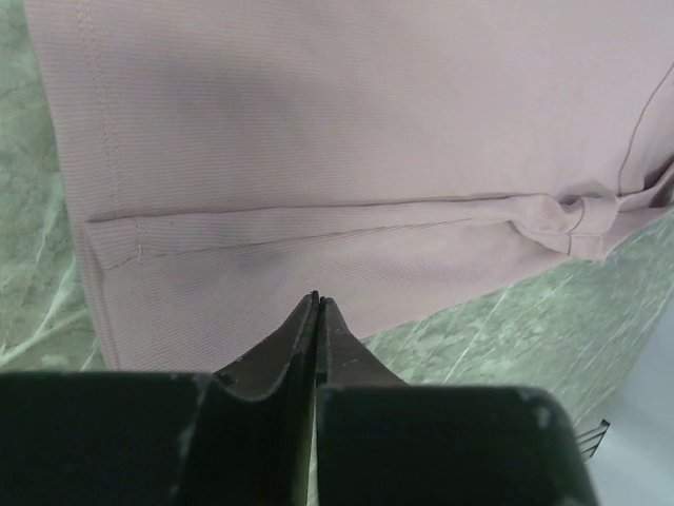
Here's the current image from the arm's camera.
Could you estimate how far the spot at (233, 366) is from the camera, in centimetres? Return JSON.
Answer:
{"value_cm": 8.4}
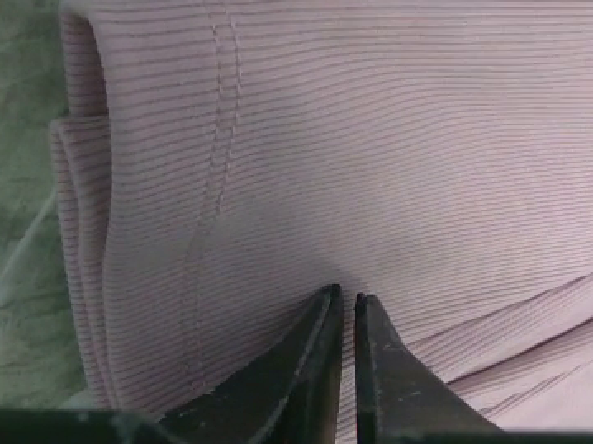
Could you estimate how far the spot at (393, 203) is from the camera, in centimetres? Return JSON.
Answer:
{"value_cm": 14.0}
